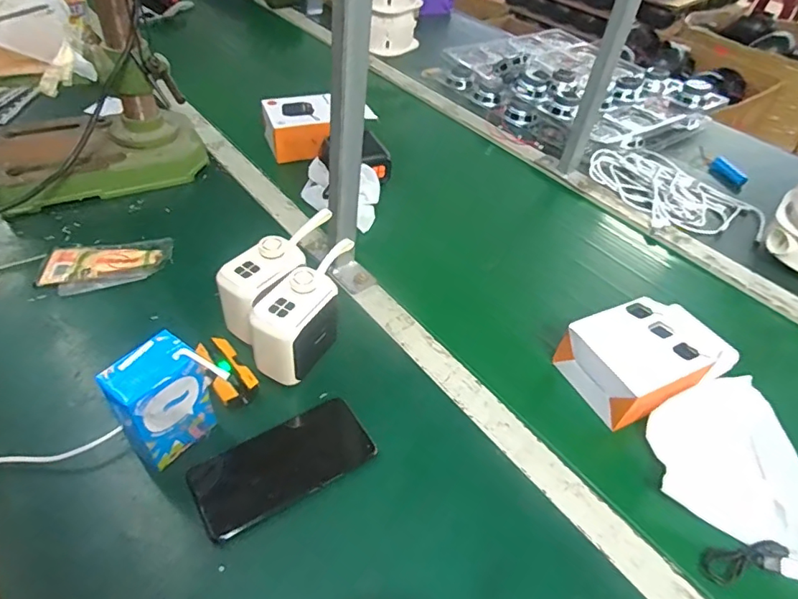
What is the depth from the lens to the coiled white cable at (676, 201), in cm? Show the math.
Opposite edges: (594, 152), (759, 243)
Real size across the view ≈ 29.6 cm
Apparent size = √((759 − 594)² + (243 − 152)²) = 188 px
Focal length ≈ 510 px
Depth = focal length × real size ÷ apparent size = 510 × 29.6 ÷ 188 = 80.3 cm
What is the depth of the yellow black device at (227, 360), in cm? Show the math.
Opposite edges: (201, 342), (247, 403)
Real size across the view ≈ 7.7 cm
Apparent size = √((247 − 201)² + (403 − 342)²) = 76 px
Depth = focal length × real size ÷ apparent size = 510 × 7.7 ÷ 76 = 51.7 cm
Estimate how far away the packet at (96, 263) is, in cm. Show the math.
Opposite edges: (39, 274), (166, 261)
Real size across the view ≈ 15.6 cm
Apparent size = √((166 − 39)² + (274 − 261)²) = 128 px
Depth = focal length × real size ÷ apparent size = 510 × 15.6 ÷ 128 = 62.2 cm
